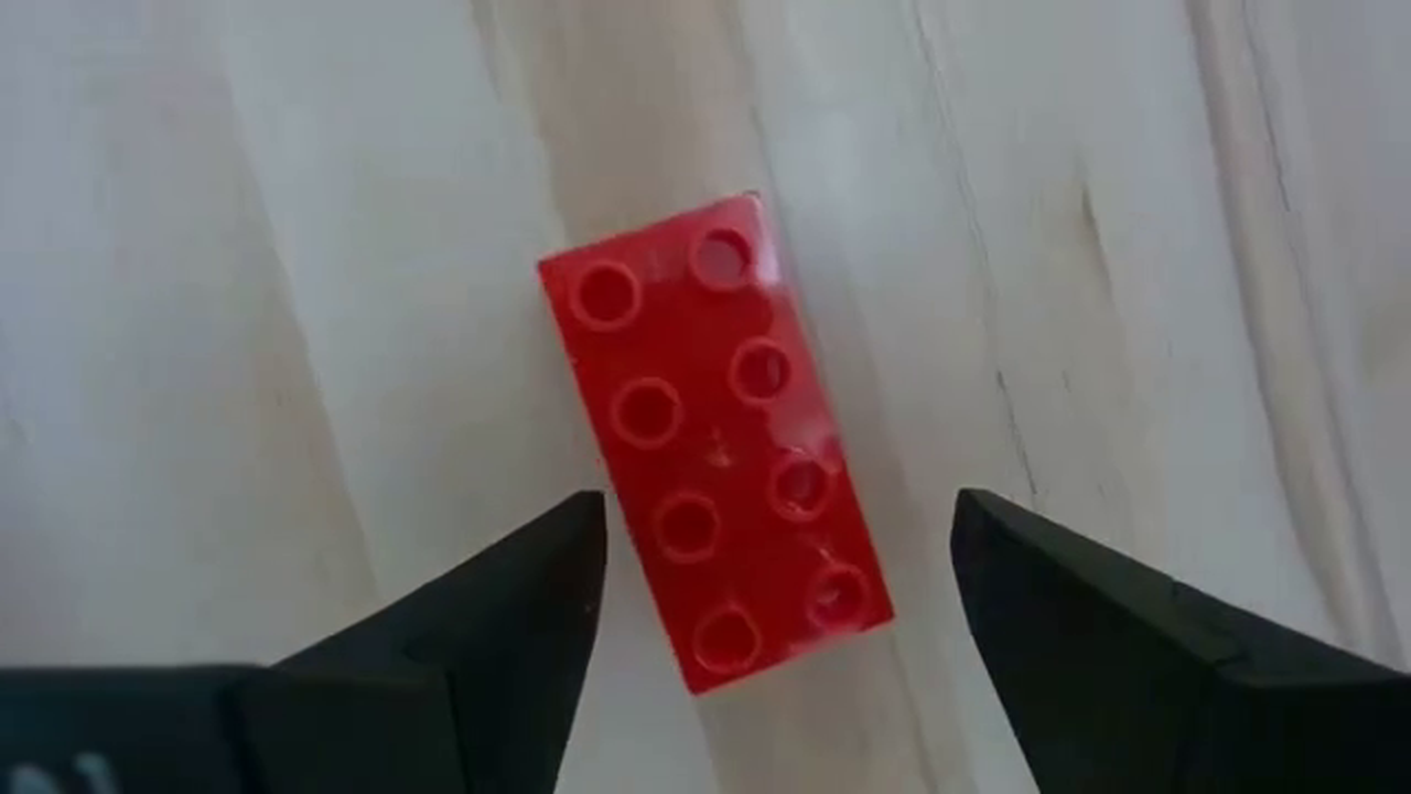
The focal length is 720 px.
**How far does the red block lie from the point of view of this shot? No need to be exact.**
0.09 m

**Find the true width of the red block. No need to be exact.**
0.03 m

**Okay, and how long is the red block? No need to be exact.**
0.06 m

